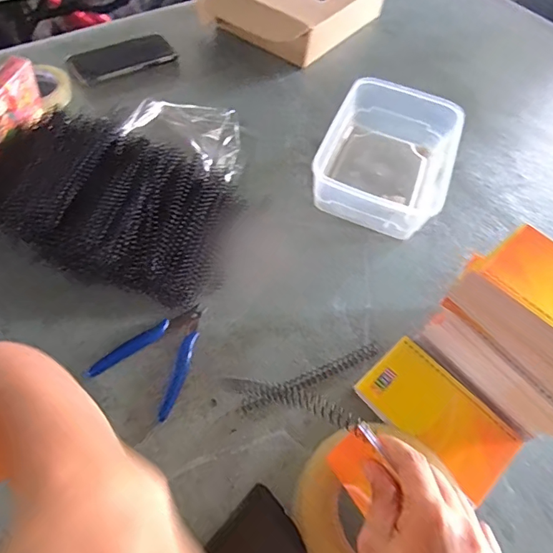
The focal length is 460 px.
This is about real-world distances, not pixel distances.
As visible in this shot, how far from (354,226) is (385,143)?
187 millimetres

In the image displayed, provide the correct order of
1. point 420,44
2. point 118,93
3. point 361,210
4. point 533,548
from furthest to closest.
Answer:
1. point 420,44
2. point 118,93
3. point 361,210
4. point 533,548

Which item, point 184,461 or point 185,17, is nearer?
point 184,461

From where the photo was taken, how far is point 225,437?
1.429 ft

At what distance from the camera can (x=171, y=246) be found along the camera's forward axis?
1.554 ft

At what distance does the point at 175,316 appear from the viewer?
19.24 inches

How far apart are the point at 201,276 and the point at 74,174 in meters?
0.175

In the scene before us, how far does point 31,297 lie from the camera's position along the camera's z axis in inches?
19.28

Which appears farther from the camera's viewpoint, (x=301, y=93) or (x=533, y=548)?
(x=301, y=93)

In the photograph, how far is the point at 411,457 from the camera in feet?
0.963

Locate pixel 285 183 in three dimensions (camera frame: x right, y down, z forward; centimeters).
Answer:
(1.2, -12.8, 61.9)

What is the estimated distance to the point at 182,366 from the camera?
461 millimetres

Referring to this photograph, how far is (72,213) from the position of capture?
45.0cm

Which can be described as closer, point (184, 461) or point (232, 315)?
point (184, 461)

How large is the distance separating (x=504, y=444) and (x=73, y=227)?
0.443 m

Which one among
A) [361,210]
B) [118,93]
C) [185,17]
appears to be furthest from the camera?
[185,17]

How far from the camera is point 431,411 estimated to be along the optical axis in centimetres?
43.7

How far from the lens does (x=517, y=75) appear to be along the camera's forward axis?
0.879 m

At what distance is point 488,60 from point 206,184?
703 millimetres

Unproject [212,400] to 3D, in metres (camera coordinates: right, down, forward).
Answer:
(-0.063, 0.118, 0.449)

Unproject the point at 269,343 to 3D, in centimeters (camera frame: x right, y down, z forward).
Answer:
(-0.8, 7.0, 49.0)

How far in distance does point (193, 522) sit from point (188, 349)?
0.493ft

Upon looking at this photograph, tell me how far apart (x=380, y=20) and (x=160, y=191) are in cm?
68.5
